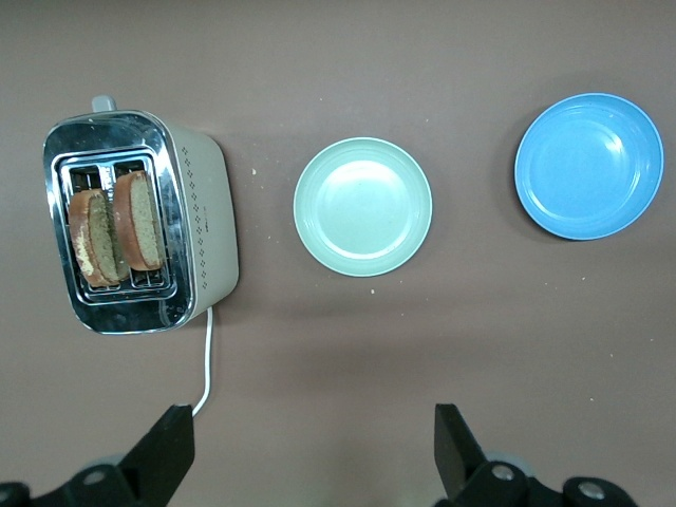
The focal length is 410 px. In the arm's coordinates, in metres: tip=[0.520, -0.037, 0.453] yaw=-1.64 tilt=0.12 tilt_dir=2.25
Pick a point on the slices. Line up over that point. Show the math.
Slices: at (138, 222)
Where the gripper would land: (360, 248)
Error right in the picture ≈ -0.220 m
Error up in the picture ≈ 0.060 m
Picture right, in the arm's axes = (cos(yaw), sin(yaw)) = (cos(-1.64), sin(-1.64)) = (-0.069, -0.998)
Picture up, in the arm's axes = (-sin(yaw), cos(yaw)) = (0.998, -0.069)
Move = error right × picture right + error up × picture up = -0.220 × (-0.069, -0.998) + 0.060 × (0.998, -0.069) = (0.075, 0.215) m
New position = tip + move = (0.520, -0.037) + (0.075, 0.215) = (0.595, 0.178) m
Length of the move = √(0.075² + 0.215²) = 0.228 m
Lined up before moving (within 0.02 m)? 0.228 ≥ 0.02, so no
